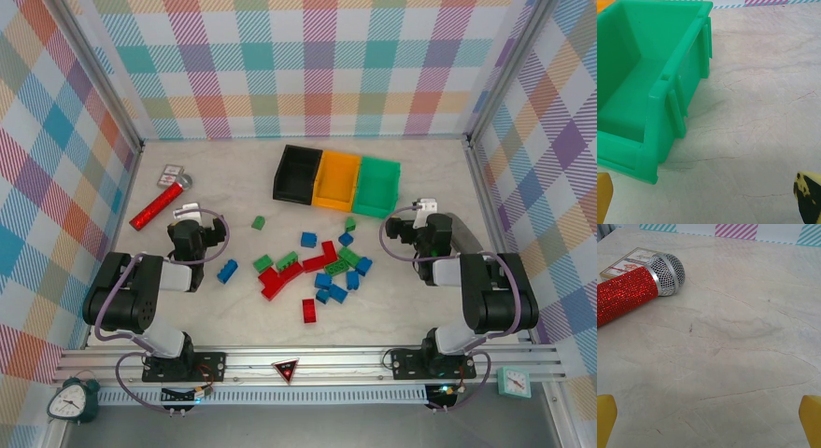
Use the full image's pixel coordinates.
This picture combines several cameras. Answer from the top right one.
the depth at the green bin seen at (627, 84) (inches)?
I'd say 9.2 in.
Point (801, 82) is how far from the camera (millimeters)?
Approximately 222 mm.
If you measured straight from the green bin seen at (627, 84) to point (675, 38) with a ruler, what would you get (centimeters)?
They're about 8.5 cm apart.
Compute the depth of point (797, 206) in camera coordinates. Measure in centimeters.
14.0 cm.
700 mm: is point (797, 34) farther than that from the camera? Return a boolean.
false
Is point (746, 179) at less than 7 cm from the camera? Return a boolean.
false
